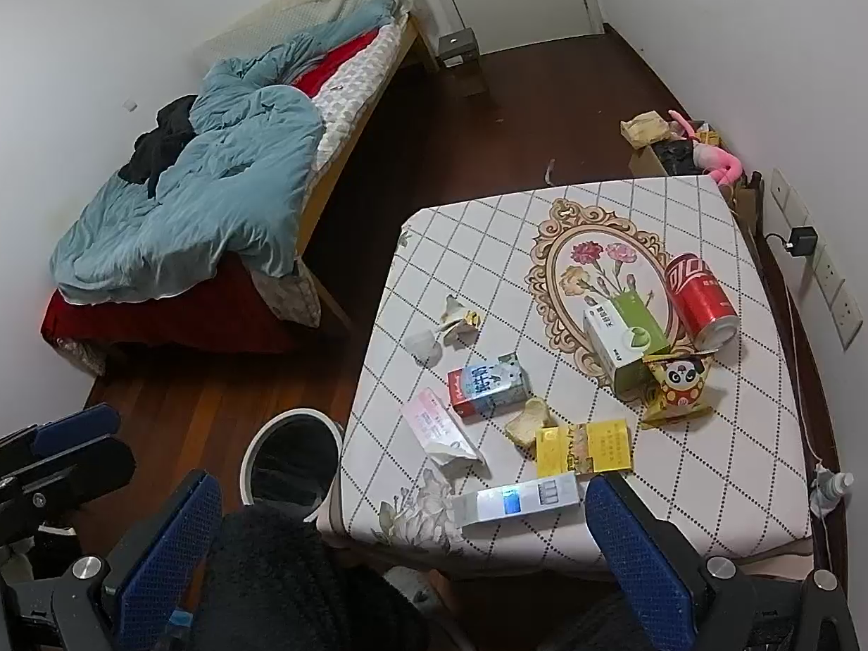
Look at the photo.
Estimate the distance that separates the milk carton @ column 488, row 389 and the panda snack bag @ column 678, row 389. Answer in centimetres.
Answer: About 21.2 cm.
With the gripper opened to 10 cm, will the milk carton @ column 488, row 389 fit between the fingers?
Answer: Yes.
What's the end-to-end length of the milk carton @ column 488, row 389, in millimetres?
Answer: About 93 mm.
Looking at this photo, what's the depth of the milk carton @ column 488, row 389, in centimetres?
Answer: About 48.6 cm.
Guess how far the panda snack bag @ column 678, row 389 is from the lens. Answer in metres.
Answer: About 0.371 m.
